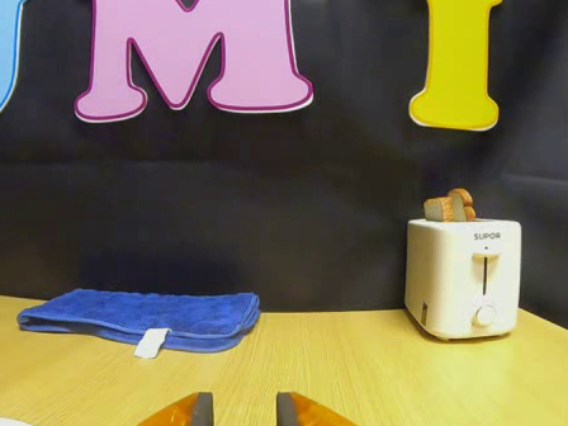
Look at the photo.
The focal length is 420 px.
Input: how far pixel (141, 171) from pixel (81, 173)
I need it in mm.
Output: 108 millimetres
Input: how far pixel (64, 335) from pixel (108, 0)
I need it in mm.
Output: 614 millimetres
Input: how far pixel (492, 74) from pixel (396, 363)
I need it in mm.
Output: 520 millimetres
Input: Of pixel (141, 171) and pixel (396, 363), which sits deeper in the scene?
Output: pixel (141, 171)
Input: Estimate how far from the lens pixel (492, 74) is. I need it in mm.
Output: 570 millimetres
Input: Depth of pixel (367, 180) from the viewer (mm)?
Output: 639 millimetres
Input: From the camera, how far is pixel (64, 335) (mm)?
Output: 520 millimetres
